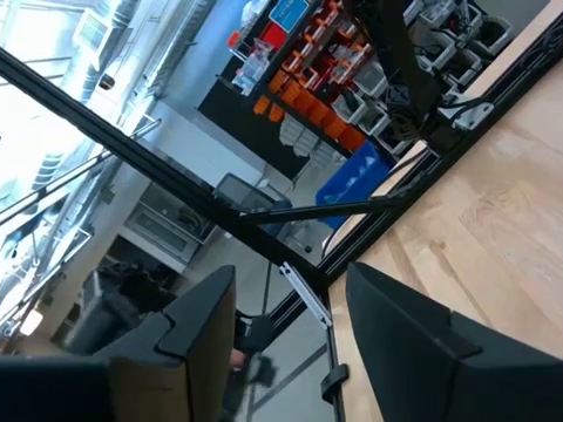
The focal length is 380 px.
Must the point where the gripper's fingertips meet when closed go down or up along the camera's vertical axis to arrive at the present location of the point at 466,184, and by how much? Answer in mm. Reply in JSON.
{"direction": "up", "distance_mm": 61}

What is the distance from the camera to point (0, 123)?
349.7cm

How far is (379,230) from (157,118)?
4.88 m

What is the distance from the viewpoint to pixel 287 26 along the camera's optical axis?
6.831ft

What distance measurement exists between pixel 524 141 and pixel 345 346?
405 mm

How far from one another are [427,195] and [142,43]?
182.62 inches

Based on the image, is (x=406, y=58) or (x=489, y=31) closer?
(x=406, y=58)

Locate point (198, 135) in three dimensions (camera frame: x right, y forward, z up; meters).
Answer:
(-1.125, 5.050, 1.020)

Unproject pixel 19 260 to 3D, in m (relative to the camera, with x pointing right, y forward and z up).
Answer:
(-3.416, 4.650, -0.649)

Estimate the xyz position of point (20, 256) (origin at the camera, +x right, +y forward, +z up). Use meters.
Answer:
(-3.406, 4.659, -0.588)

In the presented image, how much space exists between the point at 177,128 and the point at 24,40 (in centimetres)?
208.1

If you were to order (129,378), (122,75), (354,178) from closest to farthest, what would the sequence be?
1. (129,378)
2. (354,178)
3. (122,75)

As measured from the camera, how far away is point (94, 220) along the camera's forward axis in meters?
4.97

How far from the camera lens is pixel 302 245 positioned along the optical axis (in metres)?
3.61

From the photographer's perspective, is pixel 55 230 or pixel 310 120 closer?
pixel 310 120

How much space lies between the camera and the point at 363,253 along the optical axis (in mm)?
759

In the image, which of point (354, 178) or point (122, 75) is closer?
point (354, 178)

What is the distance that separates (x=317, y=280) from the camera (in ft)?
2.58

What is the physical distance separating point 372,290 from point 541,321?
383 millimetres

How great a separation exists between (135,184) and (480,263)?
16.370 feet

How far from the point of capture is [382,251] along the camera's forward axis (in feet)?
2.30

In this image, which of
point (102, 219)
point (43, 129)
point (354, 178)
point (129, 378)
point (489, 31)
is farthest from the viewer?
point (102, 219)

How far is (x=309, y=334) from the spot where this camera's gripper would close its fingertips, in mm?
671

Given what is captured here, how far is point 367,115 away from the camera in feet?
7.54

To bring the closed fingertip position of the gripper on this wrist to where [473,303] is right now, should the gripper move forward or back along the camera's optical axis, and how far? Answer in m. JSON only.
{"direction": "forward", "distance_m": 0.353}

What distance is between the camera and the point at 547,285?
399 millimetres

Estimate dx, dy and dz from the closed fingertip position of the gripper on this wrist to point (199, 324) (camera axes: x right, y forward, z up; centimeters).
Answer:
(-1.7, -4.2, -0.1)
